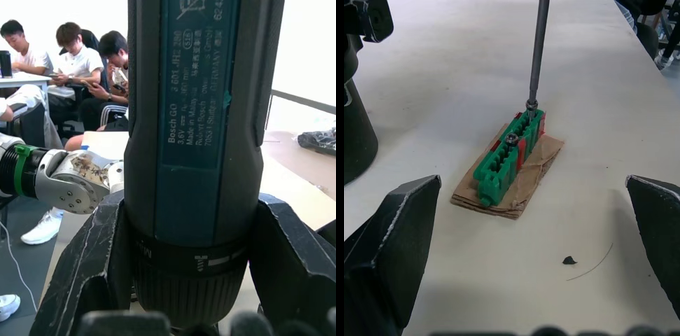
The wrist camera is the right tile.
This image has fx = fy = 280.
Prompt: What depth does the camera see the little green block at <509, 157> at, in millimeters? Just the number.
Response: 102

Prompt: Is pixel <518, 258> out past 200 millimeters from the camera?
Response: no

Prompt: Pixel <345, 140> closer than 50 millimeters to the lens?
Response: no

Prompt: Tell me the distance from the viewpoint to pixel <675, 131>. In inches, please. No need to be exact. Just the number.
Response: 5

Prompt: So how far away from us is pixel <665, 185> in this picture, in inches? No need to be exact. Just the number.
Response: 3

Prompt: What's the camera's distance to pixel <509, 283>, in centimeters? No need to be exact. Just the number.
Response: 8

